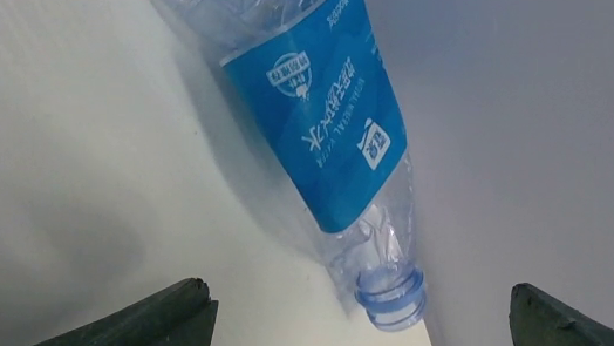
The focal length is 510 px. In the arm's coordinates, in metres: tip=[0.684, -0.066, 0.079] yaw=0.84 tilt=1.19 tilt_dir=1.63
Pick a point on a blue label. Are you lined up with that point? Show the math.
Blue label: at (321, 121)
Where the gripper would land if lowered straight down: (219, 267)
Offset right in the picture ≈ 0.001 m
Offset up in the picture ≈ 0.050 m
Picture right, in the arm's axes = (cos(yaw), sin(yaw)) = (cos(0.84), sin(0.84)) = (0.667, 0.745)
Picture up, in the arm's axes = (-sin(yaw), cos(yaw)) = (-0.745, 0.667)
Move = offset right × picture right + offset up × picture up = 0.001 × (0.667, 0.745) + 0.050 × (-0.745, 0.667) = (-0.037, 0.034) m
Goal = tip + move = (0.684, -0.066) + (-0.037, 0.034) = (0.647, -0.032) m
Distance to move = √((-0.037)² + 0.034²) = 0.050 m
Lined up (within 0.02 m)? 0.050 ≥ 0.02, so no
